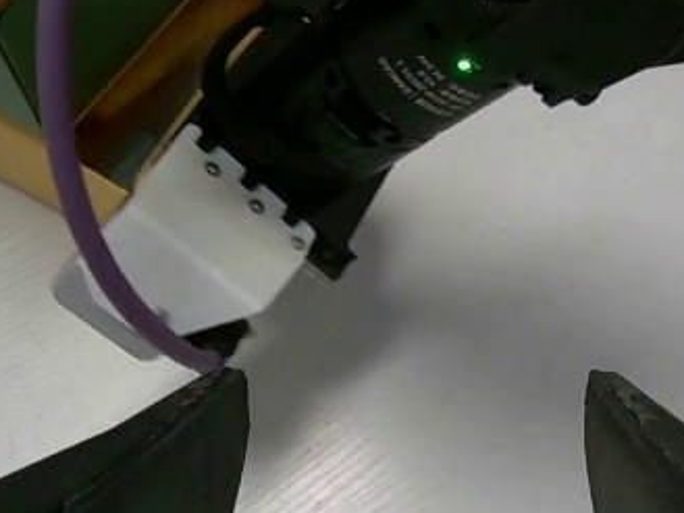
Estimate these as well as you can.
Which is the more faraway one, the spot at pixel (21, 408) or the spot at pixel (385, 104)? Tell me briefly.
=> Probably the spot at pixel (21, 408).
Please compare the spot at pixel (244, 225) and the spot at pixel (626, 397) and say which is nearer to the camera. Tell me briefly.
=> Going with the spot at pixel (626, 397).
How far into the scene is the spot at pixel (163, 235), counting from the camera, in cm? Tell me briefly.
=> 26.6 cm.
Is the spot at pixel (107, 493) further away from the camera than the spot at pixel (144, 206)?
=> No.
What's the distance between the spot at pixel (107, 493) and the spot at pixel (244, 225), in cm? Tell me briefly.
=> Approximately 19.8 cm.
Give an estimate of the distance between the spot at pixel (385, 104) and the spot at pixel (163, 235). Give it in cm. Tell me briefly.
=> About 8.1 cm.
